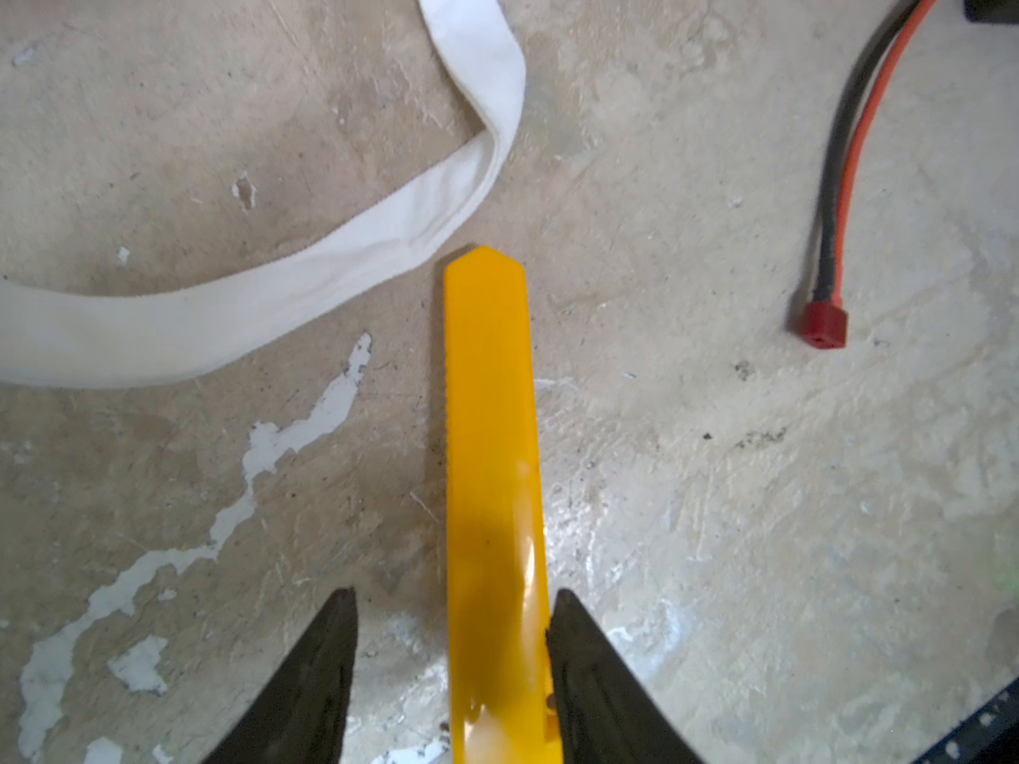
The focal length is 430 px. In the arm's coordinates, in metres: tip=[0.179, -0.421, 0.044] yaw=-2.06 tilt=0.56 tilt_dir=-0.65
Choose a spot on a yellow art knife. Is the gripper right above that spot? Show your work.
Yellow art knife: at (491, 496)
Going straight down, the gripper lands at: (453, 596)
Offset right in the image: about 0.011 m
Offset up in the image: about 0.023 m
Image right, in the arm's axes = (cos(yaw), sin(yaw)) = (cos(-2.06), sin(-2.06)) = (-0.470, -0.883)
Image up, in the arm's axes = (-sin(yaw), cos(yaw)) = (0.883, -0.470)
Move = offset right * image right + offset up * image up = 0.011 * (-0.470, -0.883) + 0.023 * (0.883, -0.470) = (0.015, -0.021) m
New position = tip + move = (0.179, -0.421) + (0.015, -0.021) = (0.194, -0.442) m
Length of the move = sqrt(0.015^2 + (-0.021)^2) = 0.026 m
Lined up (within 0.02 m)? 0.026 >= 0.02, so no
